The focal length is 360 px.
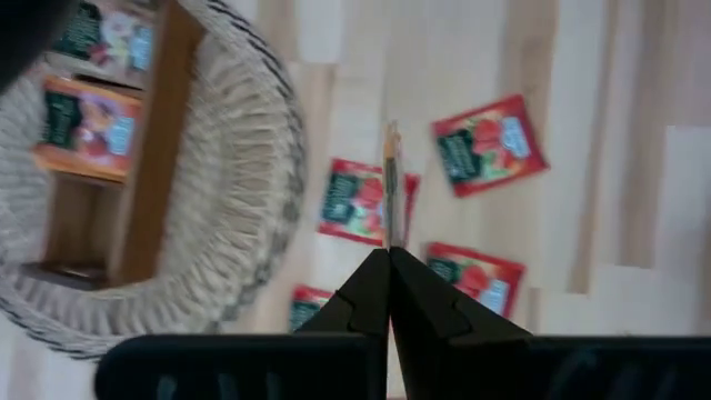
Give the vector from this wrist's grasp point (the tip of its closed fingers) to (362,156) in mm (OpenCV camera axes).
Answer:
(-6, -59, 199)

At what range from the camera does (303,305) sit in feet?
1.024

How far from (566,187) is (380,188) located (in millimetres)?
147

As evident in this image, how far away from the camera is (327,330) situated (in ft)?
0.198

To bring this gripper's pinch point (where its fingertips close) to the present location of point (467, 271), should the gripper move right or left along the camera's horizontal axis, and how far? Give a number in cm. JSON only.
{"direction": "right", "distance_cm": 7.8}

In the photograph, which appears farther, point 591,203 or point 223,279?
point 223,279

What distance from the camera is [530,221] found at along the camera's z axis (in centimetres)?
28.7

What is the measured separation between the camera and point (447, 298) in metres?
0.072

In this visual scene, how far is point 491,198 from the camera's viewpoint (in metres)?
0.292

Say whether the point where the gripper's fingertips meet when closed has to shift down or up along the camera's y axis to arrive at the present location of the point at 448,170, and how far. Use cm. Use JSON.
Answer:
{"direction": "up", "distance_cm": 4.6}

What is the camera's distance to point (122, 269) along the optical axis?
0.956 feet

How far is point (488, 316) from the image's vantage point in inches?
2.58

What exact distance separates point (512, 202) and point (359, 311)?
255 millimetres

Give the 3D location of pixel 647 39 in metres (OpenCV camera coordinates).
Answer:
(0.224, -0.126, 0.275)

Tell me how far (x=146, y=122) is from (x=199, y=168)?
0.195ft

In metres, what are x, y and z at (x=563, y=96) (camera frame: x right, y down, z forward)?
(0.164, -0.085, 0.284)

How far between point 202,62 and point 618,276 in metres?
0.395

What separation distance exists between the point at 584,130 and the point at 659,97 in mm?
58

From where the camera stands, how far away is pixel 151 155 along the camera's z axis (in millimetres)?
297

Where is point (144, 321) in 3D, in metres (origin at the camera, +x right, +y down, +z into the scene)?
(-0.200, 0.111, 0.335)

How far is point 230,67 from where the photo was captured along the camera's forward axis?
0.326 meters

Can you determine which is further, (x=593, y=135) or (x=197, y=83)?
(x=197, y=83)

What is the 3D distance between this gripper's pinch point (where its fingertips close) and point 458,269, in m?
0.198
